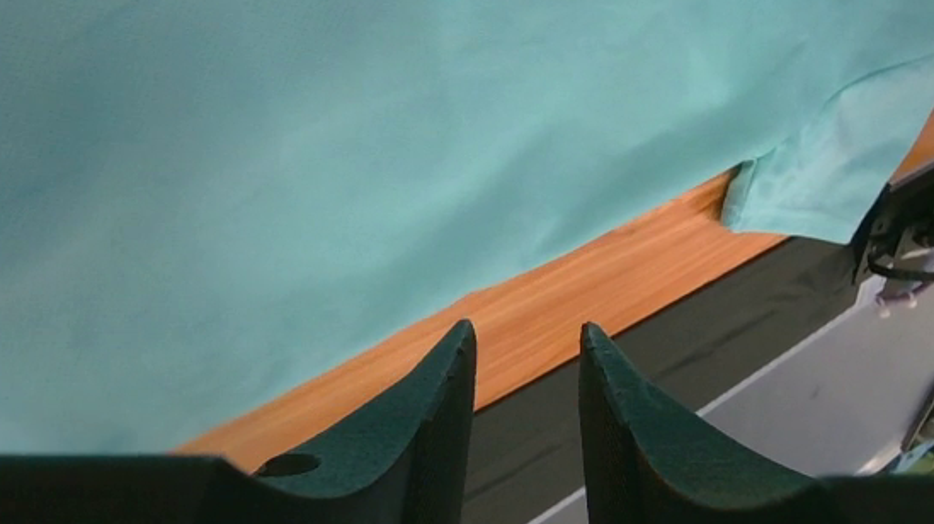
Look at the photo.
- How far are the gripper fingertips from the teal cloth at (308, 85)?
[a] 157 mm [b] 104 mm
- b
